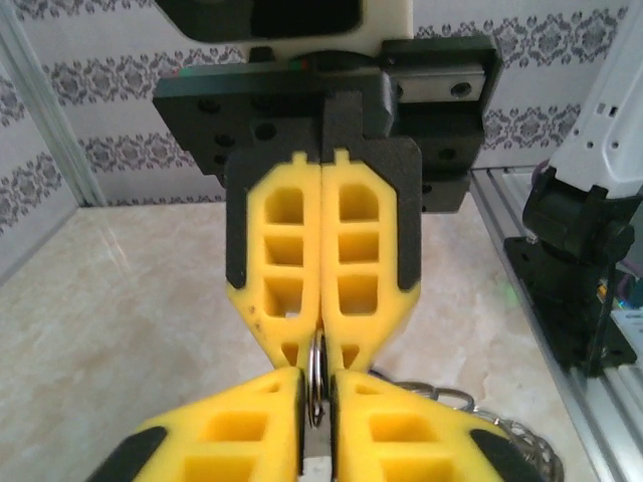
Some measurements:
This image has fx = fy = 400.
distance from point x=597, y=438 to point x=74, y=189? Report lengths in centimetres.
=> Approximately 88.3 centimetres.
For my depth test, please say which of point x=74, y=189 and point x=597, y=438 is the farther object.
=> Point x=74, y=189.
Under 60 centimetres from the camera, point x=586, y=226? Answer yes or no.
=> Yes.
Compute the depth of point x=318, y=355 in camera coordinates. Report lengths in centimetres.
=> Approximately 9.9 centimetres.
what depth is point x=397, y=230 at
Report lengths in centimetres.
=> Approximately 10.1 centimetres.
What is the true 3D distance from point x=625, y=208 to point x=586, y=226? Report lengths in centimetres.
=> Approximately 3.6 centimetres.
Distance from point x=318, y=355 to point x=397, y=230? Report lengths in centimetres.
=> Approximately 3.7 centimetres.
